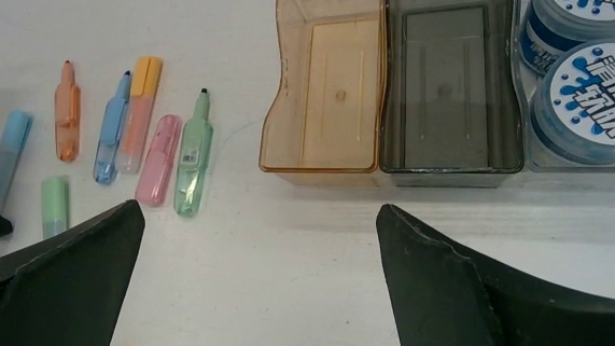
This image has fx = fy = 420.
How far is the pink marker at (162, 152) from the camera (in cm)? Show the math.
Actual size ~ 8.6 cm
Opposite edges: (147, 205), (173, 115)
Size in the image = sqrt((173 - 147)**2 + (205 - 115)**2) = 94 px
Depth = focal length * actual size / size in the image = 420 * 8.6 / 94 = 38.4 cm
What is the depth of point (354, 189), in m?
0.33
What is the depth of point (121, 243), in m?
0.13
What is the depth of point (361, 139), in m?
0.34
